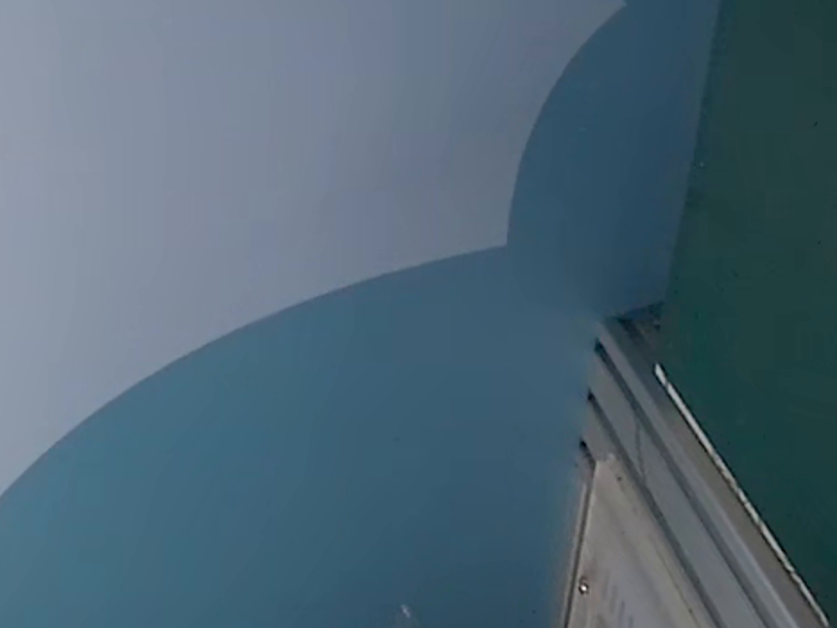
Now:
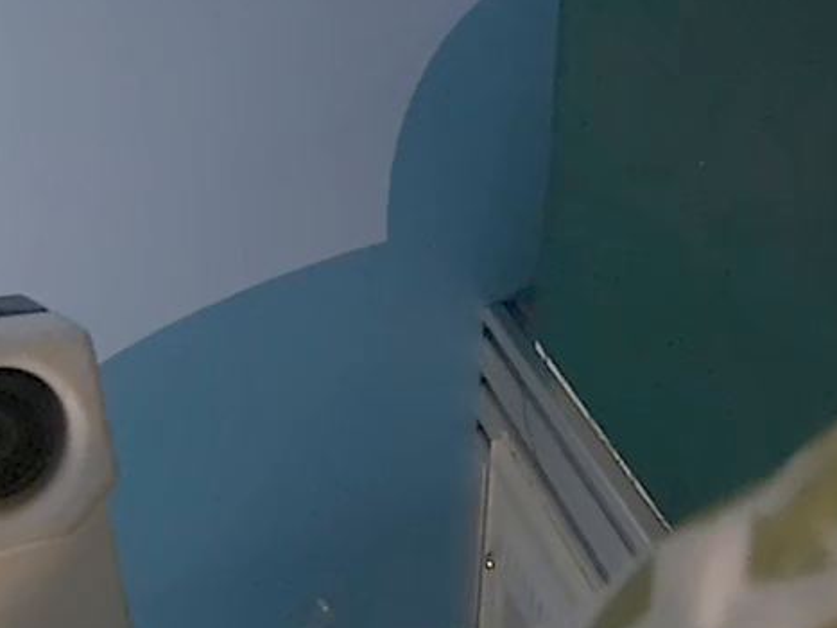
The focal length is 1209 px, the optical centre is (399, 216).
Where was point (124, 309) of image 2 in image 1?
[232, 290]
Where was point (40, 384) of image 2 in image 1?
moved
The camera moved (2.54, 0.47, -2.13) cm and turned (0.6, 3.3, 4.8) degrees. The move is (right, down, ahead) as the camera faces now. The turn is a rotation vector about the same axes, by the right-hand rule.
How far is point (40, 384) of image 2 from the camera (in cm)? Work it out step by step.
In image 1: it moved, so can't triangulate
Depth ≈ 18.2 cm
